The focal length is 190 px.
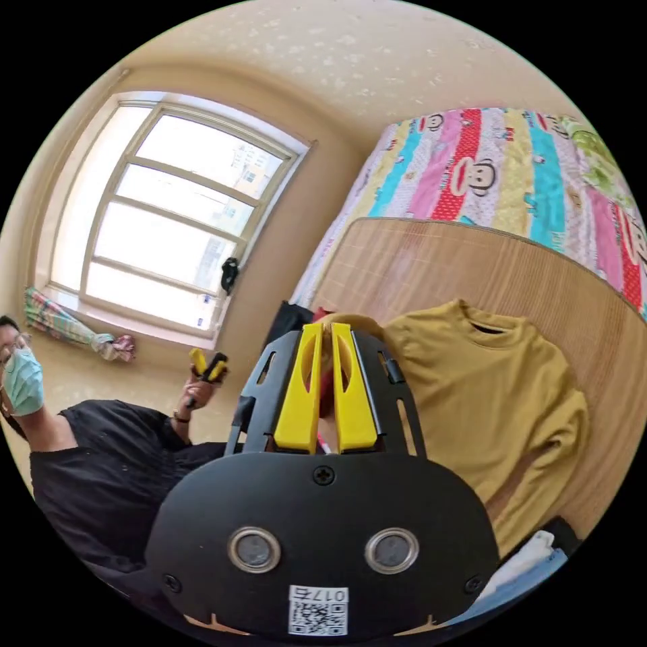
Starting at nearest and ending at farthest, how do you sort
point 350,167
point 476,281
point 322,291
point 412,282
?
1. point 476,281
2. point 412,282
3. point 322,291
4. point 350,167

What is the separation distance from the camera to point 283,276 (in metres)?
1.741

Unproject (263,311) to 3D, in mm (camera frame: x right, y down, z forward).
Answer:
(-558, -182, 1813)

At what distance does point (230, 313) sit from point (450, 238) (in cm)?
177.6

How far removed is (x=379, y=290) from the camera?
2.370 feet

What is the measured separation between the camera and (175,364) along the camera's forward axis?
5.483 ft

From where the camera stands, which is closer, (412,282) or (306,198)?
(412,282)

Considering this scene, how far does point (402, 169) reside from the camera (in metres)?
0.754

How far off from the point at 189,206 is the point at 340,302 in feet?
5.669

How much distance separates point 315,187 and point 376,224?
1050 mm

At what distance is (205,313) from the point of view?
1837mm

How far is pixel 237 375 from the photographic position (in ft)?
6.565

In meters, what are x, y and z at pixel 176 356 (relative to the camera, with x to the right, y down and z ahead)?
(-1.503, 0.287, 1.649)

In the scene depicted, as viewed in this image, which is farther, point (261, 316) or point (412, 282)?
point (261, 316)

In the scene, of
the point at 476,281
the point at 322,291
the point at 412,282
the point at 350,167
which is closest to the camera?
the point at 476,281

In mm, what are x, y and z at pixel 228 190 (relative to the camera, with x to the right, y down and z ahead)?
(-876, -1327, 1396)

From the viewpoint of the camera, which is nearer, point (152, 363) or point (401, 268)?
point (401, 268)

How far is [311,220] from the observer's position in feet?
5.220

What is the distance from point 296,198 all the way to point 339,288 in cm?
113.0

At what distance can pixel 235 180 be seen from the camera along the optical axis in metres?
1.389

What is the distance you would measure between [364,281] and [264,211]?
1372 mm

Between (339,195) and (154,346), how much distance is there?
7.800ft

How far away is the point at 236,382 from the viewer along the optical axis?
2.027 metres
